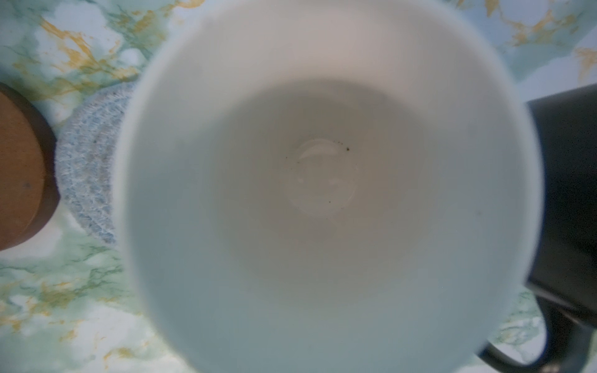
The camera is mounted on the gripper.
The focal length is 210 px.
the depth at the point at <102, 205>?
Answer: 13.9 cm.
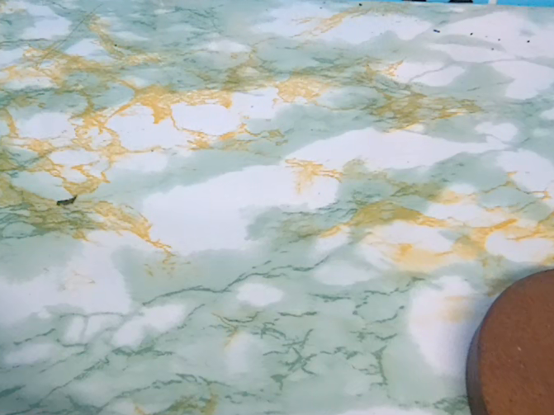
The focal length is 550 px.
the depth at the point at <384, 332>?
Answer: 22.9 cm.
